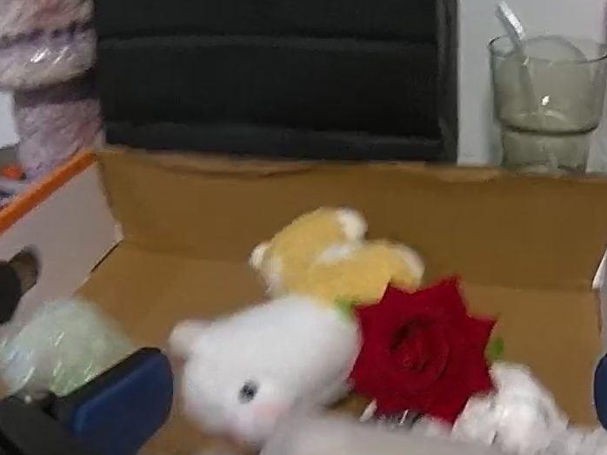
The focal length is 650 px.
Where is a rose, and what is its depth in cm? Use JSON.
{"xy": [423, 345], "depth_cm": 24.4}
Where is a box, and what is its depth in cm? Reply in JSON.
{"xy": [148, 236], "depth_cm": 41.3}
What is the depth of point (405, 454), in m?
0.199
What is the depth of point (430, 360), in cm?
24.1
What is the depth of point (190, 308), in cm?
36.1
